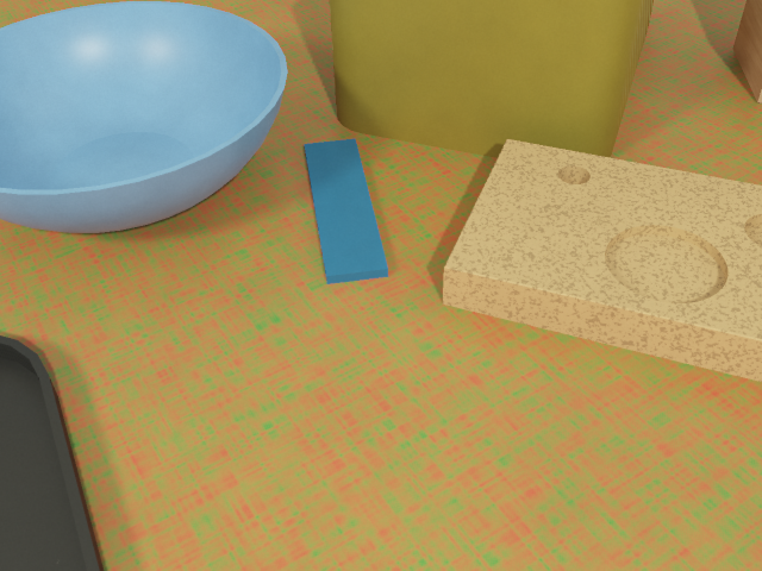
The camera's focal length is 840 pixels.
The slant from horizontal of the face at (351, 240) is 0°.
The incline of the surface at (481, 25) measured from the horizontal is 90°.
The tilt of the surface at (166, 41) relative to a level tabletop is 63°.
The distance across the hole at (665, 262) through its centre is 4.9 centimeters.
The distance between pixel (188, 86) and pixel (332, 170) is 10.6 centimeters.
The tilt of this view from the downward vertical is 47°.
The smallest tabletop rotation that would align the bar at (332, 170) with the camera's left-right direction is 81°.
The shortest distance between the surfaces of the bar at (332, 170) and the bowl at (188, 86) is 2.8 centimeters.
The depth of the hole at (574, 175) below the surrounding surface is 0.8 centimeters.
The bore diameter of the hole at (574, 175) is 1.5 centimeters.
